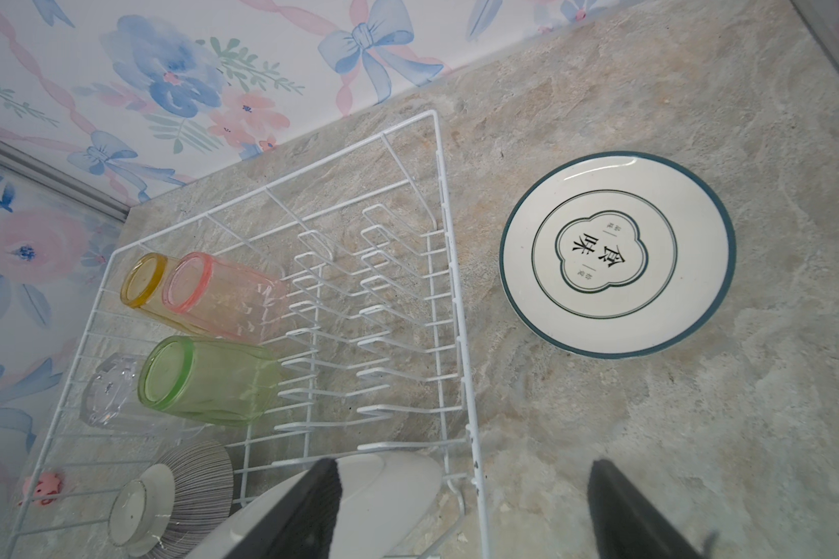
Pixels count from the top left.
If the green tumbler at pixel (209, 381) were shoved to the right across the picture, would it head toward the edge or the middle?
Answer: The middle
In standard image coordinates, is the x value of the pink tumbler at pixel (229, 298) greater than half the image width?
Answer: No
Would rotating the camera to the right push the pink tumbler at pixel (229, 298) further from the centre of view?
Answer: Yes
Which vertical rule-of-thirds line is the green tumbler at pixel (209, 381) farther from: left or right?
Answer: Right
